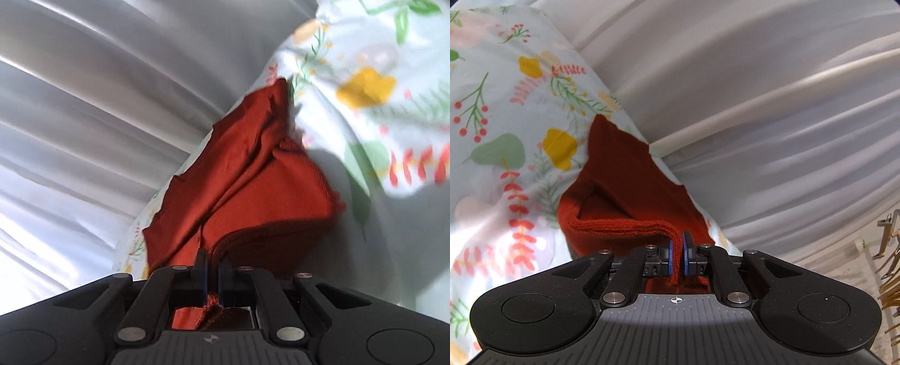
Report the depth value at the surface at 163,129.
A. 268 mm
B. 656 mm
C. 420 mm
B. 656 mm
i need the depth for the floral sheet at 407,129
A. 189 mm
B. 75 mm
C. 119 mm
A. 189 mm
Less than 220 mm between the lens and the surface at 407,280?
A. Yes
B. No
A. Yes
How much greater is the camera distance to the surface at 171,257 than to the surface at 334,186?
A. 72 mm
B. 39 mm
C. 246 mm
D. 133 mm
C. 246 mm
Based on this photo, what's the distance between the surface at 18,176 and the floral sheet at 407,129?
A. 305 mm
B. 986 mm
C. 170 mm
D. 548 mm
B. 986 mm
